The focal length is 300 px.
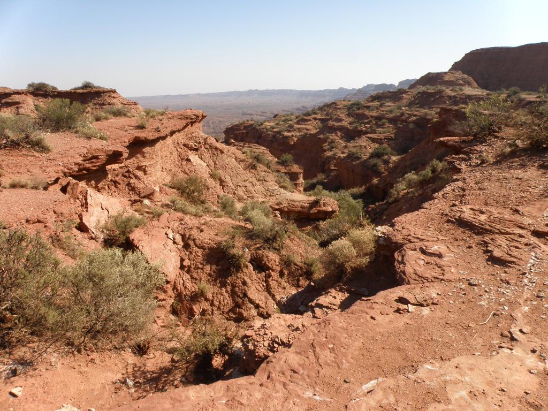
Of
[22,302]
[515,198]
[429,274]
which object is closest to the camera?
[22,302]

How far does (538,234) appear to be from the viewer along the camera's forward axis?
18.6 ft

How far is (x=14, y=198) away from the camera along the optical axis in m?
6.33

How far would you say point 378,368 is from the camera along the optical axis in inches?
136

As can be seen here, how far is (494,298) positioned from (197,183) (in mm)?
9740

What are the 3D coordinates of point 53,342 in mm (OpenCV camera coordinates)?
(-3099, 1919, 4262)

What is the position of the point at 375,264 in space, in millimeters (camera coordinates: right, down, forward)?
(2159, 1241, 6430)

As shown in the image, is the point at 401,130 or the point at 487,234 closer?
the point at 487,234

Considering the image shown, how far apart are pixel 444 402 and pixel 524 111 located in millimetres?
16460

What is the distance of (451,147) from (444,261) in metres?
10.2

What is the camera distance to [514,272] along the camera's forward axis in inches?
188

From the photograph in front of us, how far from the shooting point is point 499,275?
15.7ft

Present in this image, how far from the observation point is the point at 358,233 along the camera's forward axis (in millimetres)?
7070

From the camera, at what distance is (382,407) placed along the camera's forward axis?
115 inches

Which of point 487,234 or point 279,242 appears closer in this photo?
point 487,234

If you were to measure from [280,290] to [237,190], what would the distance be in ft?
21.5

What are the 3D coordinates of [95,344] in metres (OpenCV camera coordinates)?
(-2.73, 2.13, 4.64)

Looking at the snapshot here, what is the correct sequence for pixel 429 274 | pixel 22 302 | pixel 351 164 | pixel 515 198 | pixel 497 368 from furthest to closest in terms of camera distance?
1. pixel 351 164
2. pixel 515 198
3. pixel 429 274
4. pixel 22 302
5. pixel 497 368

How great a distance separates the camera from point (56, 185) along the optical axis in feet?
24.1

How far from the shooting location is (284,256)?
867cm

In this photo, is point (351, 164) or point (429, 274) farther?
point (351, 164)

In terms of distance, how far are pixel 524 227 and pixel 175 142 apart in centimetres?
1153

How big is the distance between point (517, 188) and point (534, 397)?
663cm
